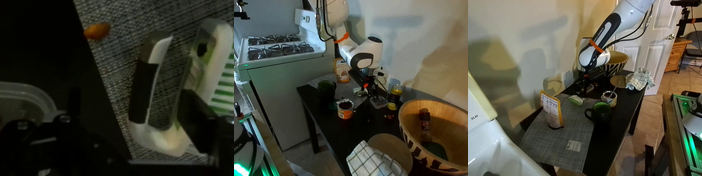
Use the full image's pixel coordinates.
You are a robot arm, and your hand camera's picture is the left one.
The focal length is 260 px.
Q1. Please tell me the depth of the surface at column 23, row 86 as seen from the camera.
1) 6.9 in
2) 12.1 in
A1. 1)

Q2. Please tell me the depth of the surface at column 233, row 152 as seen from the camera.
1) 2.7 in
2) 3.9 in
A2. 2)

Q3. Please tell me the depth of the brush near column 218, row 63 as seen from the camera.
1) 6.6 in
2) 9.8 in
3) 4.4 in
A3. 1)

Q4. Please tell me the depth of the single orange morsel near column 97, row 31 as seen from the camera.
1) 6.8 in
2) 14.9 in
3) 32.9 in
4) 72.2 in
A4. 1)

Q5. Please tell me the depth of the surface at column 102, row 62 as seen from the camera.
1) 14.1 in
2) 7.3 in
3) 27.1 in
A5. 2)

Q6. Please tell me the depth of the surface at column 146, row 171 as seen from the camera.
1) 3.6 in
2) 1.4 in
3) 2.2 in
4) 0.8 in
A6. 1)

